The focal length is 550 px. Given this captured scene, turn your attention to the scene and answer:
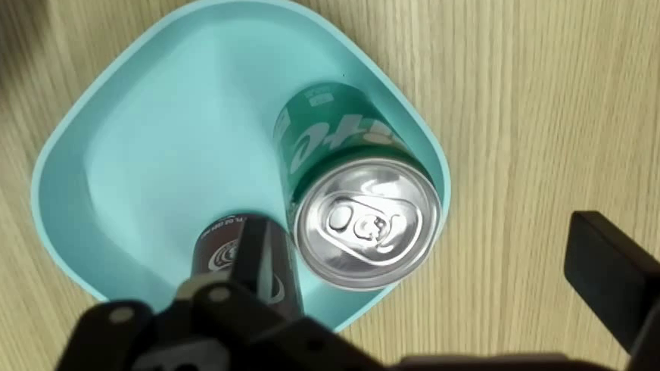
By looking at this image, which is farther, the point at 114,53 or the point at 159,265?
the point at 159,265

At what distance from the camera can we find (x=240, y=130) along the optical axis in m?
0.288

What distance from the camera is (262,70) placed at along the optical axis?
27.5cm

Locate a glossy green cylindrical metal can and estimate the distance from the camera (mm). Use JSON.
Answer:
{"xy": [356, 192], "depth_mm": 193}

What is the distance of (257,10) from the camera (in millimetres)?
248

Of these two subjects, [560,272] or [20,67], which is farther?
[560,272]

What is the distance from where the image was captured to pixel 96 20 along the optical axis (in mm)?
255

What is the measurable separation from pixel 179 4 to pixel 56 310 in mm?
193

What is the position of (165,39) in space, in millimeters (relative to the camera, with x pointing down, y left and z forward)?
(-66, 75, 249)

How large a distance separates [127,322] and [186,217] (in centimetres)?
20.8

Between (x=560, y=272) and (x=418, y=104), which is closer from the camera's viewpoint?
(x=418, y=104)

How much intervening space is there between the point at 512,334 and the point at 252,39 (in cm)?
26.4

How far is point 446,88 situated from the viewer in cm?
29.6

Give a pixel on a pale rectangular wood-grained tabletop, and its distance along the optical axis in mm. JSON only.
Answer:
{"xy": [582, 75], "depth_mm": 305}

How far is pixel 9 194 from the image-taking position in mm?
287

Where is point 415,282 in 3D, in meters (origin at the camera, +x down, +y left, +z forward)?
(0.061, -0.054, 0.351)

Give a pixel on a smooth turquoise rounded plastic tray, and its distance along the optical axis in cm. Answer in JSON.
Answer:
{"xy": [175, 128], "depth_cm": 28.2}

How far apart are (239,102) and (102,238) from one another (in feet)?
0.350

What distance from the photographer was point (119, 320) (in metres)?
0.102

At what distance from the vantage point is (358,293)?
32.6 centimetres
